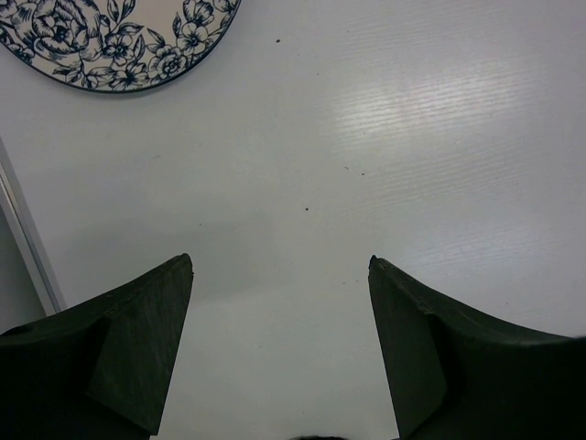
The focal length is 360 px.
(1) Should you shift left or right to be lined up with the floral plate at x=111, y=46?
Solution: left
(2) How much farther forward along the gripper's axis is the floral plate at x=111, y=46 than the fingertips (cm)?
Solution: 21.0 cm
